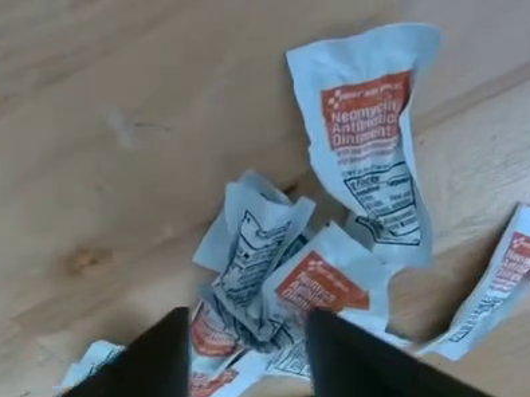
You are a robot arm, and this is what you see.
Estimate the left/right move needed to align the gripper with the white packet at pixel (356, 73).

My estimate is 2.1 cm right.

